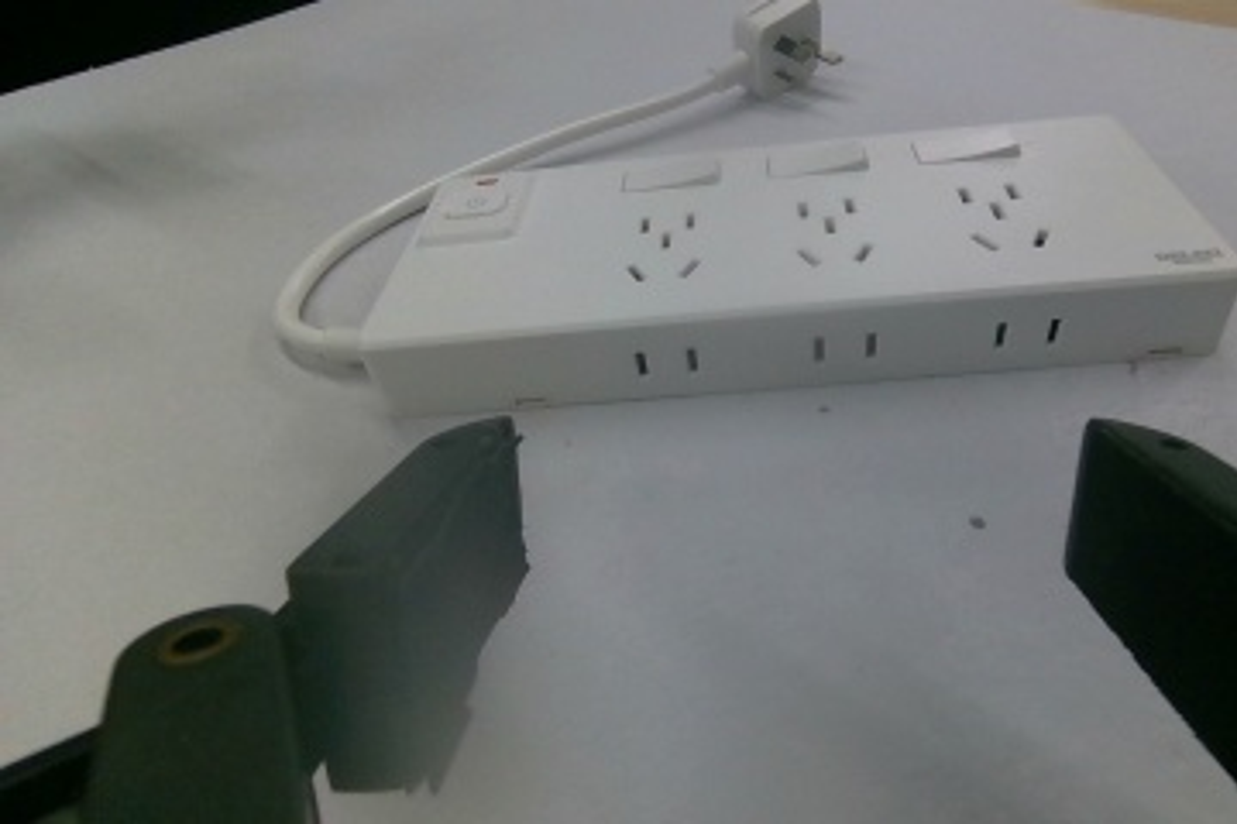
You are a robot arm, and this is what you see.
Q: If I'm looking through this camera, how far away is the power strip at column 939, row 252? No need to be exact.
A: 18 centimetres
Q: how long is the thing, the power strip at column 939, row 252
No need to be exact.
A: 21 centimetres
